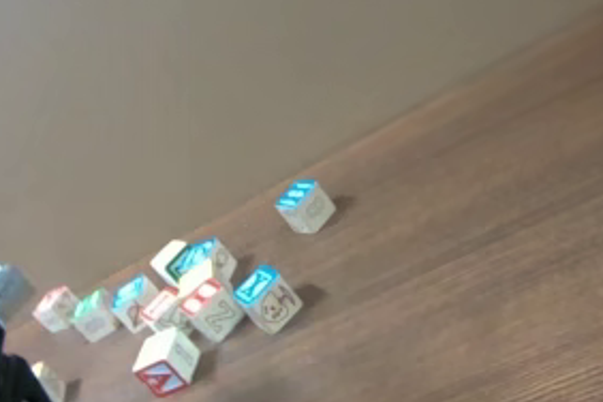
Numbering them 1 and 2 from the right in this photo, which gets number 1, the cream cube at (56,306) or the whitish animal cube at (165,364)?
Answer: the whitish animal cube
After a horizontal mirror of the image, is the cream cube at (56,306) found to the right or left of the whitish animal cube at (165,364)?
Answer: right
